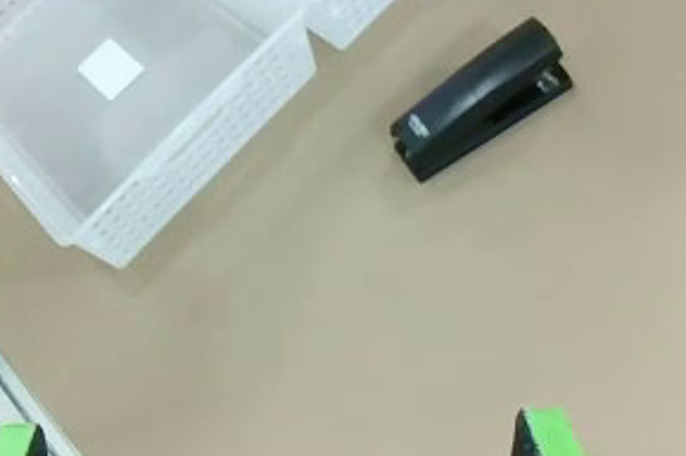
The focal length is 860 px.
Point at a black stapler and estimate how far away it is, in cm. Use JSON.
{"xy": [513, 79], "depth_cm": 49.3}
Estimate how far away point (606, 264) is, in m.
0.47
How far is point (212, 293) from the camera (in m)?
0.54
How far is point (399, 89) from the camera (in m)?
0.56
